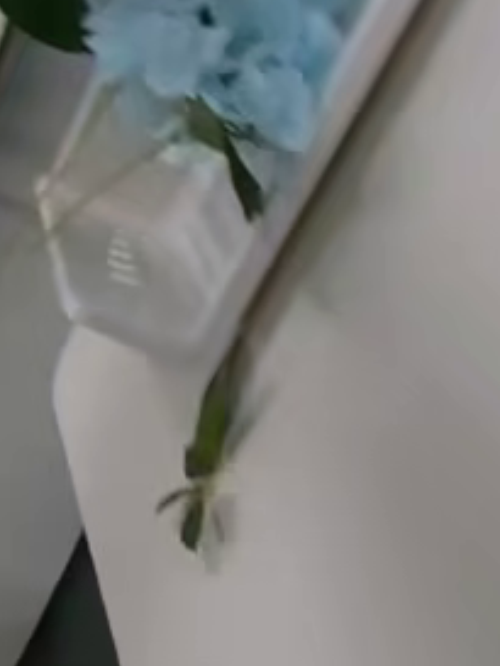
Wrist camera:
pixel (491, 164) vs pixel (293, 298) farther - Pixel (293, 298).
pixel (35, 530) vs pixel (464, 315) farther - Pixel (35, 530).
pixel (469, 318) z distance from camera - 18.4 inches.
